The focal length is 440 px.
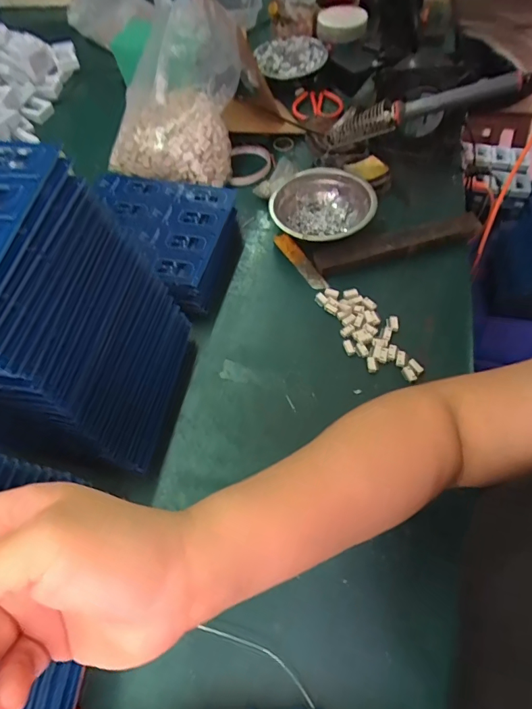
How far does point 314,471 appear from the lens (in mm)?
249

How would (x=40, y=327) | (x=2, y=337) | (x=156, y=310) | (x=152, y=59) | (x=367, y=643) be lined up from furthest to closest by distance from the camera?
(x=152, y=59), (x=156, y=310), (x=367, y=643), (x=40, y=327), (x=2, y=337)

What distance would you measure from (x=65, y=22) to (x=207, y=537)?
1.177m

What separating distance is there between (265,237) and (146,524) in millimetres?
458

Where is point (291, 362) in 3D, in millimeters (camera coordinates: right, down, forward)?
(28, 8, 473)

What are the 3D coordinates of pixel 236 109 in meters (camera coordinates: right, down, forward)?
(-0.046, -0.383, 0.690)

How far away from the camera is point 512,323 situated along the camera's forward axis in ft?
2.889

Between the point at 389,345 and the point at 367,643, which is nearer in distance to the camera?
the point at 367,643

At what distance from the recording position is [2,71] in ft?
2.538

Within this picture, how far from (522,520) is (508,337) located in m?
0.772

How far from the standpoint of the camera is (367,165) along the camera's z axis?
61.5cm

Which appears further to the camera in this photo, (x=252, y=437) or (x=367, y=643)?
(x=252, y=437)

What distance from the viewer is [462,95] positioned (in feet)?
1.635

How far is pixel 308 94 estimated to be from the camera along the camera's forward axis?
2.467 ft

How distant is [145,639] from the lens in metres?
0.179

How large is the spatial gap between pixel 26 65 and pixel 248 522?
36.44 inches

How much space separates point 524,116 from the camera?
1153mm

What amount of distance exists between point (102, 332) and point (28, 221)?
98 mm

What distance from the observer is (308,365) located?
0.468 metres

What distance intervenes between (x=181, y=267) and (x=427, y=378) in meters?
0.287

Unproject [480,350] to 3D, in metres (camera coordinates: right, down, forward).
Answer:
(0.455, -0.008, 0.938)

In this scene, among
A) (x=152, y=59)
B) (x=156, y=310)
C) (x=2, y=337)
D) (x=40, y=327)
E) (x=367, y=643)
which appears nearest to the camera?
(x=2, y=337)
